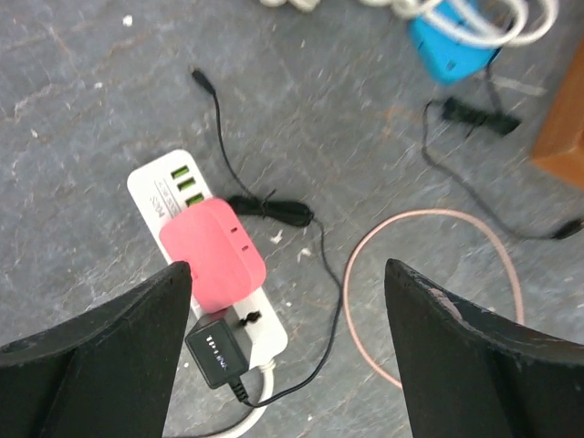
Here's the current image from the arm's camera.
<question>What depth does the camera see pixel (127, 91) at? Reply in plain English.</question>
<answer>The camera is separated from pixel (127, 91) by 30.0 centimetres.</answer>
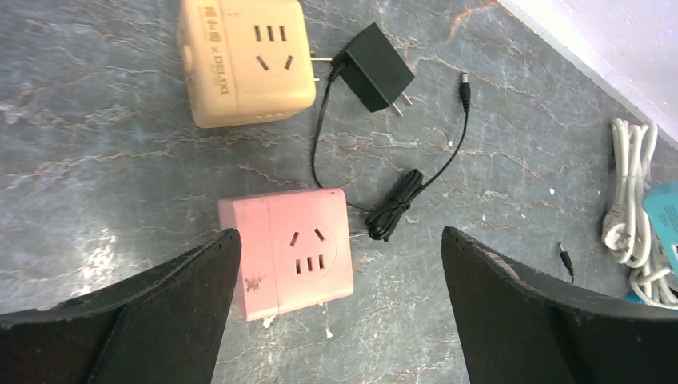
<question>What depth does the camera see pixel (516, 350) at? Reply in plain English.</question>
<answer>The camera is separated from pixel (516, 350) by 8.5 centimetres.</answer>
